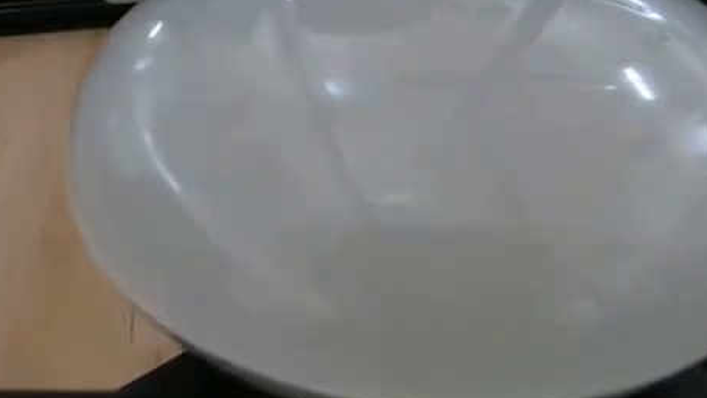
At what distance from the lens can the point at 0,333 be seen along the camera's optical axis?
235mm

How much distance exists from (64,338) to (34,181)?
0.412ft

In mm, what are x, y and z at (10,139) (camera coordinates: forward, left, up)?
(342, 233, 41)

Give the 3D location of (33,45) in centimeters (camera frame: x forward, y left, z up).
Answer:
(43.1, 27.3, 13.1)

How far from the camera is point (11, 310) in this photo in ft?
0.803

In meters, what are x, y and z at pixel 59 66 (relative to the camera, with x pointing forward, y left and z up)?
(0.407, 0.237, 0.107)

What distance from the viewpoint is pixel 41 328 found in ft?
0.779

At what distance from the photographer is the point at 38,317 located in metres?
0.242

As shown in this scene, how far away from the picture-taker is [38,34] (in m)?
0.443

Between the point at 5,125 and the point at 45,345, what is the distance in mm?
198

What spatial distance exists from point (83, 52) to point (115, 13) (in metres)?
0.047

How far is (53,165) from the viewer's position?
32.2 centimetres

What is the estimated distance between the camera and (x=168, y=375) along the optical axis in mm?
61

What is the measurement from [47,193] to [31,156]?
1.71 inches

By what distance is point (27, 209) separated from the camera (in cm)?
29.4

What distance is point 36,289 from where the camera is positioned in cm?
25.3
